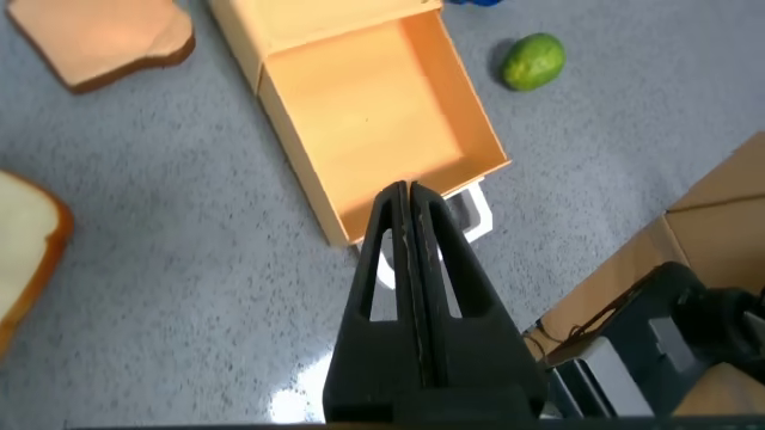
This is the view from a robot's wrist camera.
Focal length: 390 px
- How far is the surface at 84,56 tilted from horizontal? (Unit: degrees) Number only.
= 3
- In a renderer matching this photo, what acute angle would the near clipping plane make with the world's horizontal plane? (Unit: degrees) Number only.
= 25
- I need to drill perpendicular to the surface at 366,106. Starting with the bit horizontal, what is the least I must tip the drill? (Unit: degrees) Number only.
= 84
